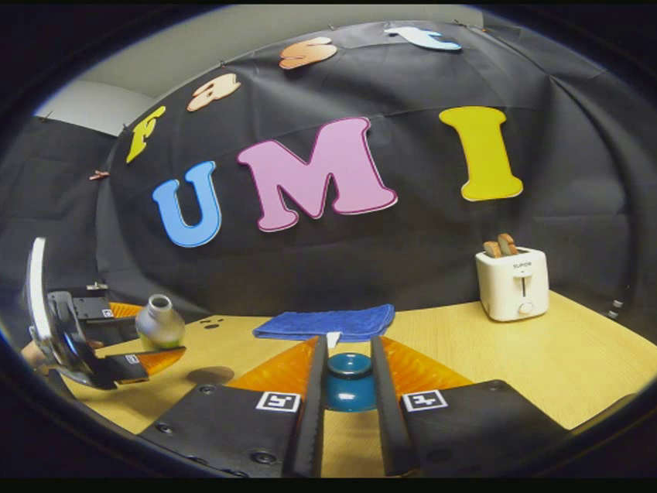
**Question:** ok so the surface at 267,162 and the surface at 449,198, which one is further away from the camera in this shot
**Answer:** The surface at 267,162.

**Question:** Camera-to-surface at 268,295 range? (Unit: centimetres)
**Answer:** About 74.5 cm.

**Question:** Estimate the camera's range to the surface at 306,331. (Unit: centimetres)
**Answer:** About 59.9 cm.

